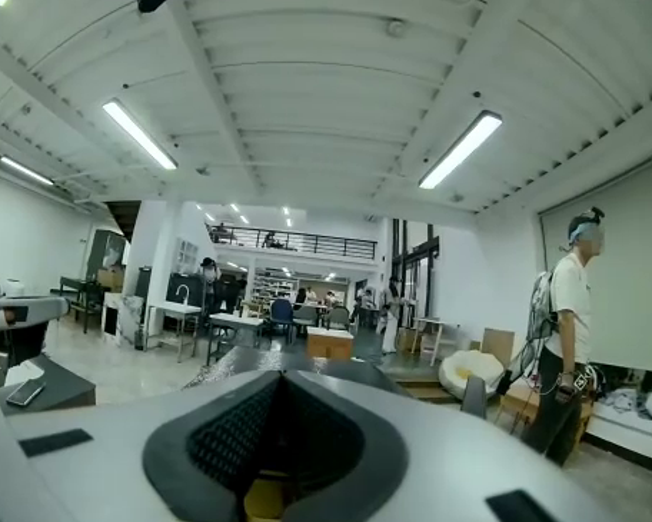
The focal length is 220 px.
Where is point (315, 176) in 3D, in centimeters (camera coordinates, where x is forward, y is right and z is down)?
(319.0, -14.1, -129.4)

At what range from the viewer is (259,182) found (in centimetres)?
331.1

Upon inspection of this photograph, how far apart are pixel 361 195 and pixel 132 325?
4544mm

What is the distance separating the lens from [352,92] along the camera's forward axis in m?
1.688

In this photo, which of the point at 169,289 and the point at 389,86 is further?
the point at 169,289

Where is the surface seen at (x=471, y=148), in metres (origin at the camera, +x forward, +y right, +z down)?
(1.693, 1.340, -1.000)

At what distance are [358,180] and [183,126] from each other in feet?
8.331

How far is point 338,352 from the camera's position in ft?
9.189

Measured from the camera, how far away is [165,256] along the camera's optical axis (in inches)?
120.62

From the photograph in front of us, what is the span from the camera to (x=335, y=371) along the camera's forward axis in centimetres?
45.6

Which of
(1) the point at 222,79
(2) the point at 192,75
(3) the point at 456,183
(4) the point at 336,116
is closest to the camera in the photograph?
(2) the point at 192,75

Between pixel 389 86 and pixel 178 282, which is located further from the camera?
pixel 178 282

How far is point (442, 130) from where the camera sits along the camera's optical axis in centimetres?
196.7

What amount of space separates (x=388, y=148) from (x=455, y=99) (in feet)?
3.364

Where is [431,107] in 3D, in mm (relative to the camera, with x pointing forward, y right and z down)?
(1730, 1030, -1412)

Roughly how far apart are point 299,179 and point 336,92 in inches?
66.92

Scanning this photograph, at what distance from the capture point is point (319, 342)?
2807 millimetres

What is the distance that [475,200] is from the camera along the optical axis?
11.078 ft

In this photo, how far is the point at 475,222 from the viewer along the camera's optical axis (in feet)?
12.412

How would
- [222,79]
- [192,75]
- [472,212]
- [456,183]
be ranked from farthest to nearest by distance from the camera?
[472,212], [456,183], [222,79], [192,75]

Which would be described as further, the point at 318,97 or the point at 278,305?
the point at 278,305

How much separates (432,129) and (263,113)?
172.7cm

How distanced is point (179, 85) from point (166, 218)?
2.505 m
